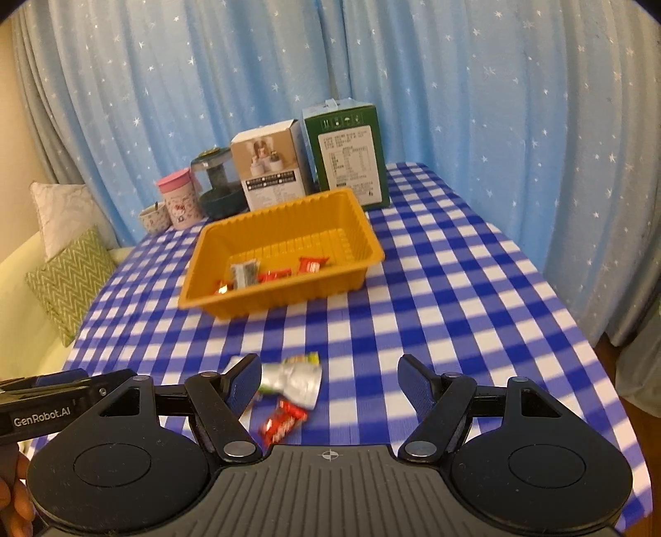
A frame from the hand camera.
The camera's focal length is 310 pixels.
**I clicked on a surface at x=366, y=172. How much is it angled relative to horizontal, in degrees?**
about 88°

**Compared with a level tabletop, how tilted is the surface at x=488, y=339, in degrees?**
about 0°

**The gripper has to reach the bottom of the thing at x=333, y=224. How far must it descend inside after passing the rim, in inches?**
about 2.6 inches

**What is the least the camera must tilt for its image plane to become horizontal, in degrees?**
about 54°

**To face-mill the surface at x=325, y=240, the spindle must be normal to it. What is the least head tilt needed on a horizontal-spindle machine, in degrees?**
about 86°

